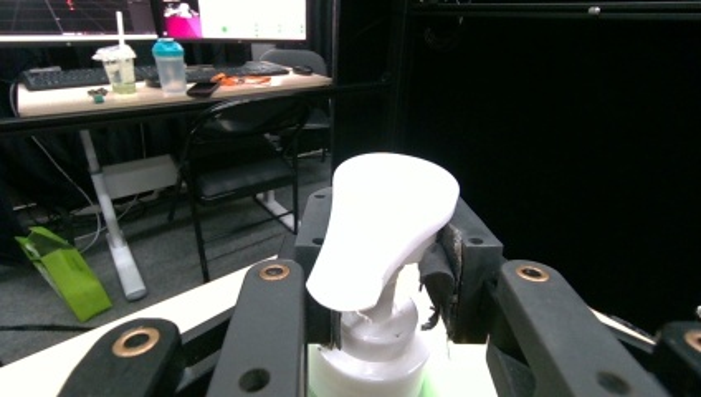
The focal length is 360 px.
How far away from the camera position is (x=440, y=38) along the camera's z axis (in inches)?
52.79

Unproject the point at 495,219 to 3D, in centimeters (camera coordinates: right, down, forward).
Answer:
(55.7, 7.8, 138.0)

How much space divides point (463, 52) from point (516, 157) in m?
0.422

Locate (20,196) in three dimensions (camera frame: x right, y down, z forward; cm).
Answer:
(-159.6, -1.4, 172.3)

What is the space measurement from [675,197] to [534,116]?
42.9cm

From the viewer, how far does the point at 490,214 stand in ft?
4.563

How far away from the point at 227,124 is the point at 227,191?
0.251 m

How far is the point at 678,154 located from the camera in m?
0.913

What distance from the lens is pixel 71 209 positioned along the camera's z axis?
177.4cm

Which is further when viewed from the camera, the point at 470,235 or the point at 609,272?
the point at 609,272

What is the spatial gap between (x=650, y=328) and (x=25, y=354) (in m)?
1.954

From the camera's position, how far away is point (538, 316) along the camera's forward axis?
0.198 ft

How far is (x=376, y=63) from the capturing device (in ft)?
4.751

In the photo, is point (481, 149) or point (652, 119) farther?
point (481, 149)

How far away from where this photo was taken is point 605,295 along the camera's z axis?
1.149m

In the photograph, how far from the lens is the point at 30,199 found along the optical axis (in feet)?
5.626

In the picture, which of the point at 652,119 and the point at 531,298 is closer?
the point at 531,298

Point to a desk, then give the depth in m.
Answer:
(143,96), 1.100 m
